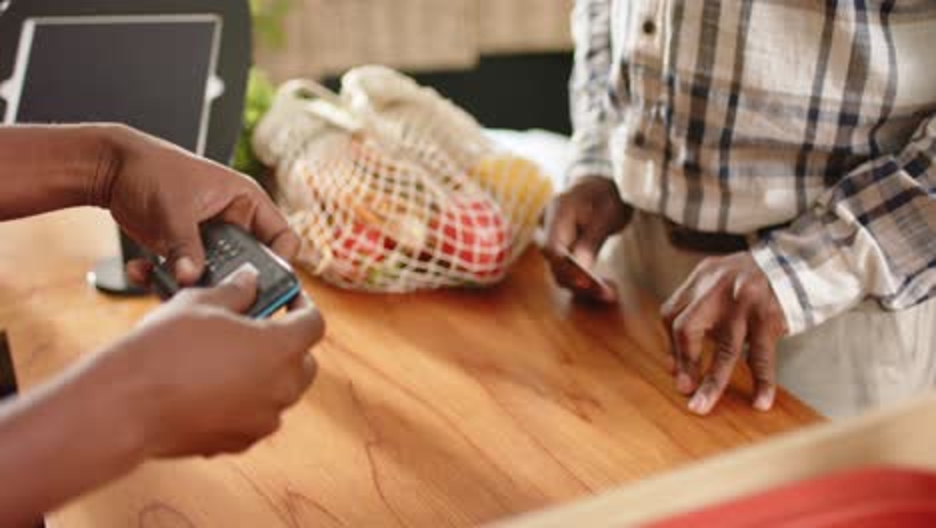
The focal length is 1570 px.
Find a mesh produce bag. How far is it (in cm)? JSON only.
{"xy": [397, 185], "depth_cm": 166.3}
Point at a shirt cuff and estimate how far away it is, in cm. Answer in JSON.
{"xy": [807, 281], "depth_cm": 151.7}
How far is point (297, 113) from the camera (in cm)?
180.9
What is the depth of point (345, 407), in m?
1.472
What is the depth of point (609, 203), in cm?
179.4
